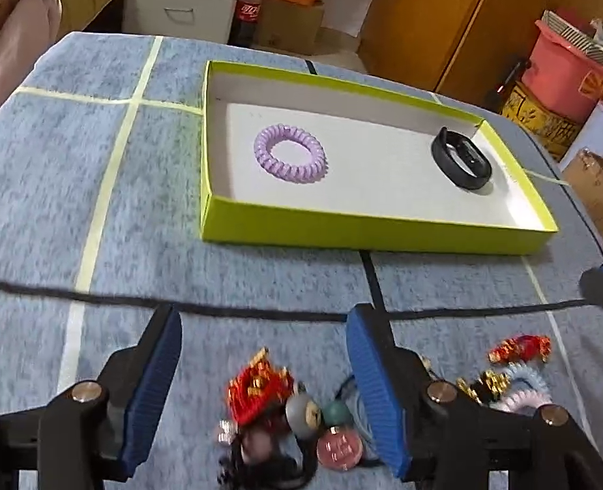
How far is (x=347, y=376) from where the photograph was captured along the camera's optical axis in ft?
0.604

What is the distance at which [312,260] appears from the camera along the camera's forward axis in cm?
22.5

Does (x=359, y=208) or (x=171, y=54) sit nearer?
(x=359, y=208)

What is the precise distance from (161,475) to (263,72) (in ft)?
0.904

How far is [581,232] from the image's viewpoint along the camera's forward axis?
1.168ft

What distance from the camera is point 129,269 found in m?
0.184

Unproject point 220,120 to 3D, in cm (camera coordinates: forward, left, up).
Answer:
(27.9, 5.9, 9.1)

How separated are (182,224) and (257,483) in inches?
5.45

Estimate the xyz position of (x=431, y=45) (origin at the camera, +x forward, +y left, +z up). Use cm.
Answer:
(108.9, -41.9, 60.3)

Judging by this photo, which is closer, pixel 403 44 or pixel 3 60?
pixel 3 60

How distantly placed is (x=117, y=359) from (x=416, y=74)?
1.317 metres

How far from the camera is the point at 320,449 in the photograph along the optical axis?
155 millimetres

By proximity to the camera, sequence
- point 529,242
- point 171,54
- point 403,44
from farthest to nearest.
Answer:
1. point 403,44
2. point 171,54
3. point 529,242

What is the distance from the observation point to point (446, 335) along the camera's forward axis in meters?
0.219

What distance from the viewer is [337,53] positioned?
1.665 meters

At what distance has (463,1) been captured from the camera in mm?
909

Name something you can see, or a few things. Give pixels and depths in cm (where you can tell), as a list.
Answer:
- lime-green tray [373,230]: 22.5 cm
- purple coil hair tie [289,153]
- black wristband [461,166]

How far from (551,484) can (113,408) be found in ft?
0.284
